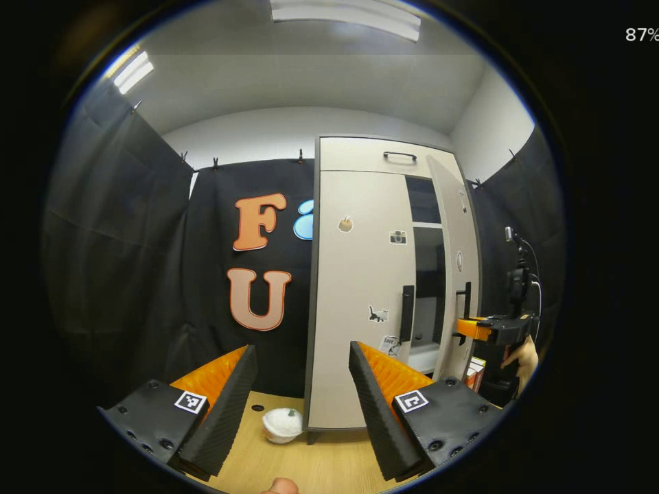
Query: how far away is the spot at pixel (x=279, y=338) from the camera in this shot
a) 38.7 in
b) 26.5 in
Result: a)
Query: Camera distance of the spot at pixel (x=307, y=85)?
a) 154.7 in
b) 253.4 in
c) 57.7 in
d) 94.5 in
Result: c)
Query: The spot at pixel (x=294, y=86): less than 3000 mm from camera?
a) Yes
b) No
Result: a)
